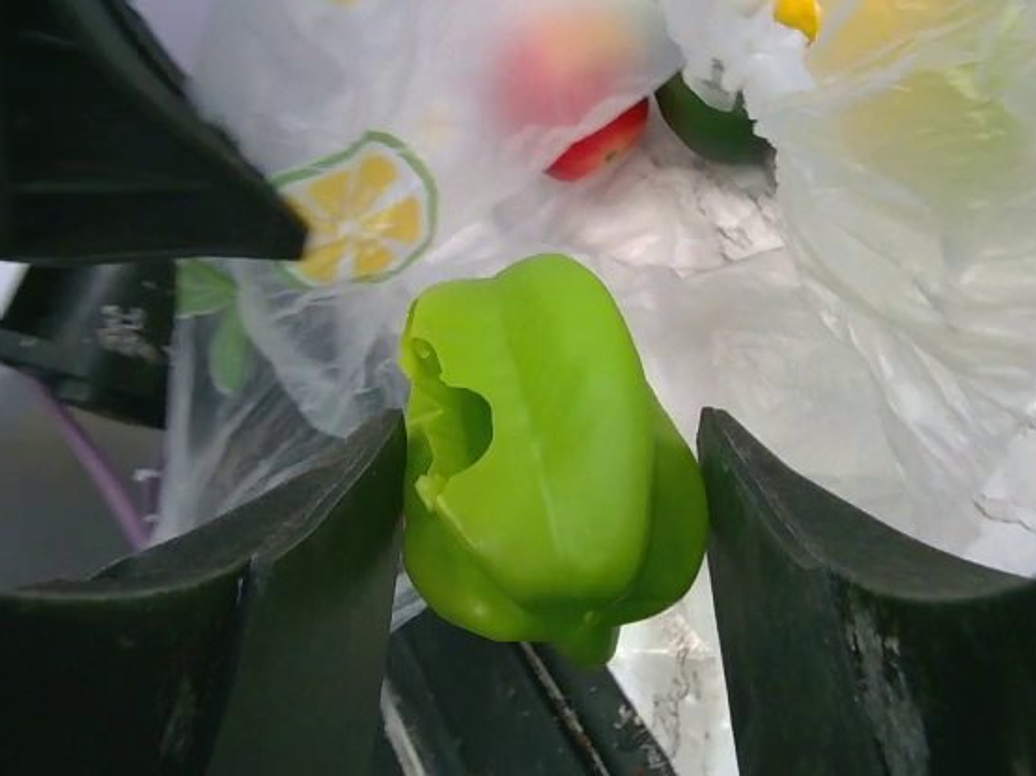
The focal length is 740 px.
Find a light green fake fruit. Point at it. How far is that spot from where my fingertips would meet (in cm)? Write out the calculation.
Where the fingertips would meet: pixel (561, 429), depth ≈ 14.9 cm
Light green fake fruit: pixel (546, 441), depth ≈ 11.9 cm
Ahead = object depth - fingertip depth = 11.9 - 14.9 = -3.0 cm
Right of the fingertips ≈ -0.1 cm
Down from the fingertips ≈ -0.2 cm
Total distance = √(ahead² + right² + down²) = √((-3.0)² + (-0.1)² + (-0.2)²) = 3.0 cm
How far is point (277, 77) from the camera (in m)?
0.207
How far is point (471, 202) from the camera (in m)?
0.263
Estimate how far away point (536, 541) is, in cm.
11.1
